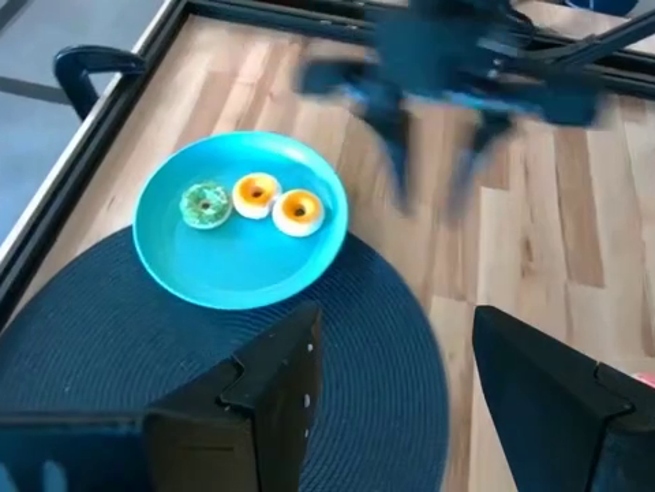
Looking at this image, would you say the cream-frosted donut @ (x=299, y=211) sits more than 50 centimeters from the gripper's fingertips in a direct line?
No.

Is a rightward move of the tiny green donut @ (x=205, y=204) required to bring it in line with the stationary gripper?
Yes.

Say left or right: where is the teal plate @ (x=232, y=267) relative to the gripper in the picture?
Left.

